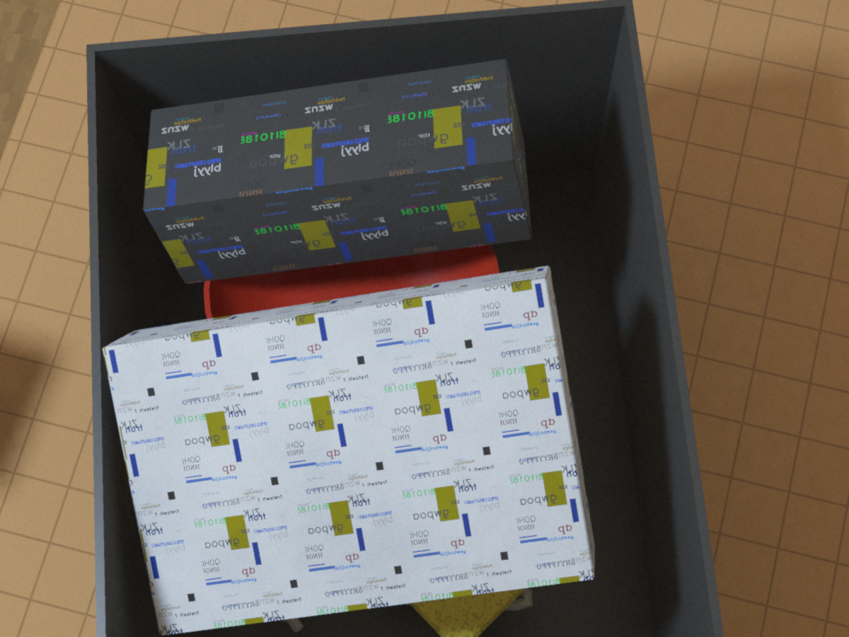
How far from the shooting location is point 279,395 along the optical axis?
79.6 cm

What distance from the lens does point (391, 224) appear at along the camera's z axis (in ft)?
2.799

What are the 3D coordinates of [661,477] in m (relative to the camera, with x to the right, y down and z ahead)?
(0.132, 0.088, 0.889)

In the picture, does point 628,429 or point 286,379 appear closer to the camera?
point 286,379

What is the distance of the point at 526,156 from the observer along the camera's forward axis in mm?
1050

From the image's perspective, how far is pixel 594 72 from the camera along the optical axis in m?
0.945

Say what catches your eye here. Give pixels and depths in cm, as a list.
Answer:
- box (354, 453): 79.7 cm

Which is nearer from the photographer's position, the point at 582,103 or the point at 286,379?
the point at 286,379

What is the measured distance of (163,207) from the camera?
83.5cm

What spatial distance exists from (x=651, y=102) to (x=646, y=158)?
10.45 inches

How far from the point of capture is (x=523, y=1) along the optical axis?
1.127 meters

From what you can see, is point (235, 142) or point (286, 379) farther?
point (235, 142)

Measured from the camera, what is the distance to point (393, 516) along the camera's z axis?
31.47 inches

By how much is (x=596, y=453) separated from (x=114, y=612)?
1.147 ft

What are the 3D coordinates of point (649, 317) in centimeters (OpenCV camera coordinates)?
(12.4, -0.1, 88.2)

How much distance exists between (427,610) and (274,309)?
0.193 metres

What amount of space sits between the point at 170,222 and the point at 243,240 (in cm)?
4.1

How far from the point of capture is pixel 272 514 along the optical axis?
2.645 feet
